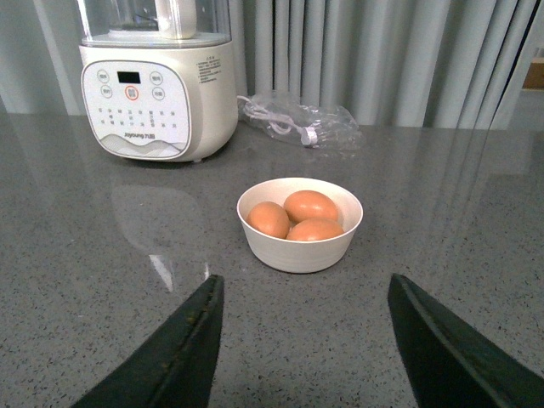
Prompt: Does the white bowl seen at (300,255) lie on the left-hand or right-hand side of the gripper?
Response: right

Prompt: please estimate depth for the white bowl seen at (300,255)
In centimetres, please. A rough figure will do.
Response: about 29 centimeters

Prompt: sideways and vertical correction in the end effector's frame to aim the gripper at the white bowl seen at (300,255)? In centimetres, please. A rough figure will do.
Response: 1 centimeter to the right, 11 centimeters down

